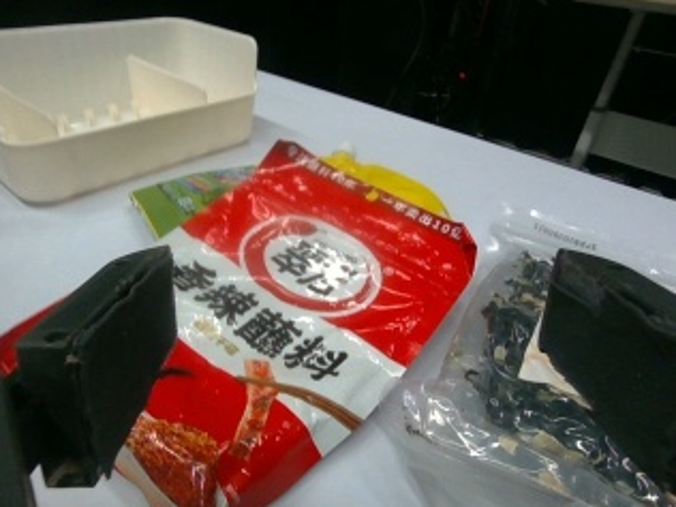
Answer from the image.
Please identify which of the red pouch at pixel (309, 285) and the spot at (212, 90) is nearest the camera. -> the red pouch at pixel (309, 285)
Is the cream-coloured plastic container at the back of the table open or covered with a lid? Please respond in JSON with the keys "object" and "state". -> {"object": "cream-coloured plastic container", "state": "open"}
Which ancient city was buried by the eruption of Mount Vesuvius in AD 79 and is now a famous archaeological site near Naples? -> Pompeii
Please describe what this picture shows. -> Between two black gripper fingers, a white table holds a red and white packet with Chinese writing, a clear bag of dark, dried-looking pieces, some green and yellow packaging, and a cream-coloured plastic bin.
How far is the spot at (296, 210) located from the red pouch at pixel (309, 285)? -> approximately 2.4in
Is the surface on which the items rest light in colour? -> Yes, the surface is light in colour.
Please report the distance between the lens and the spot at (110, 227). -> approximately 12.2in
